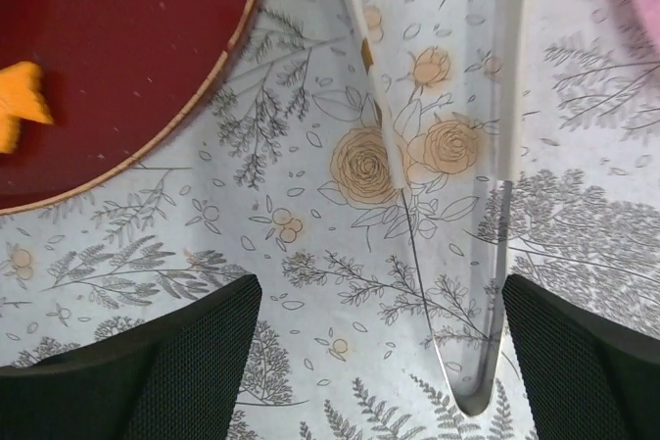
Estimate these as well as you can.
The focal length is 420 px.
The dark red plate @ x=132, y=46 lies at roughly 8.2 inches from the camera.
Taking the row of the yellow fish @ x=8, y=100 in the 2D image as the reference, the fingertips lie below it.
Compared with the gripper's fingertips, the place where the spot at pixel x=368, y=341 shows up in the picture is lower.
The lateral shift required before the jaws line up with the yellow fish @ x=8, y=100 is 7.1 inches to the left.
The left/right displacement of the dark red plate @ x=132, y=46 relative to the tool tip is 5.0 inches to the left.
